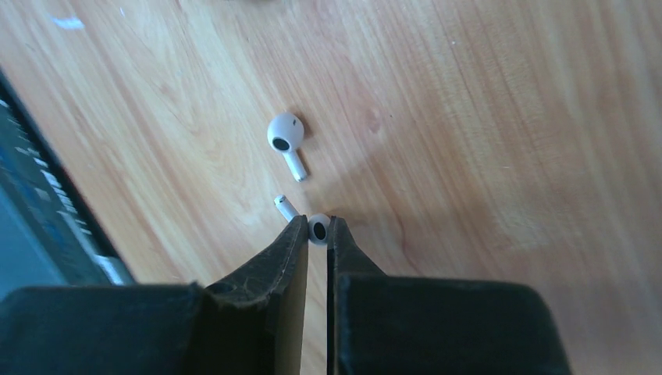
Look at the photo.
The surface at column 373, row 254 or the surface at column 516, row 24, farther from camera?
The surface at column 373, row 254.
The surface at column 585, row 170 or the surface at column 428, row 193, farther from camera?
The surface at column 428, row 193.
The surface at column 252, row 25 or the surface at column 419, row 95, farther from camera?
The surface at column 252, row 25.
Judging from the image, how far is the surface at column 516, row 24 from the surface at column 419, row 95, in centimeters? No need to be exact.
4 centimetres.
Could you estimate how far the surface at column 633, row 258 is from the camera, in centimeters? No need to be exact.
11 centimetres.
